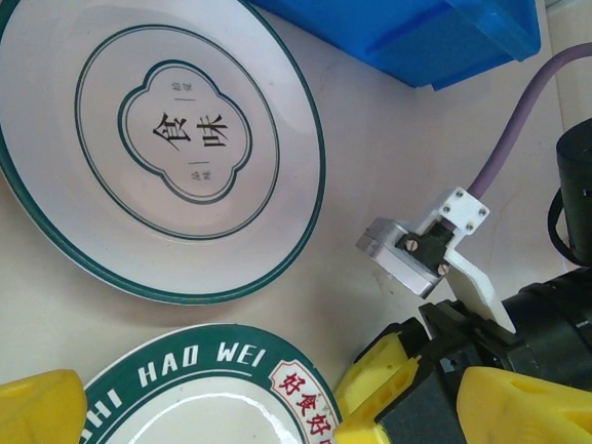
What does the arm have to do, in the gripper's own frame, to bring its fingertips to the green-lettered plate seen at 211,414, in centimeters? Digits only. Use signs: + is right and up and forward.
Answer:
[-2.9, -9.7, 7.6]
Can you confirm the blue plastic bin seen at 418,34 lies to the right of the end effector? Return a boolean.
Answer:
true
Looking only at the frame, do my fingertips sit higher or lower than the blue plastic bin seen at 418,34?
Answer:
lower
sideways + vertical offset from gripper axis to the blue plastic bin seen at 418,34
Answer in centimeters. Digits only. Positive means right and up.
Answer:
[10.6, 8.0]
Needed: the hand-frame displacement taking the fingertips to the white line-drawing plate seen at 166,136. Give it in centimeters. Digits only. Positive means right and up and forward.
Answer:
[-5.2, 3.0, 13.8]
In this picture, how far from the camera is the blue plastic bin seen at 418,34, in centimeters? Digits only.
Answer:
28.5
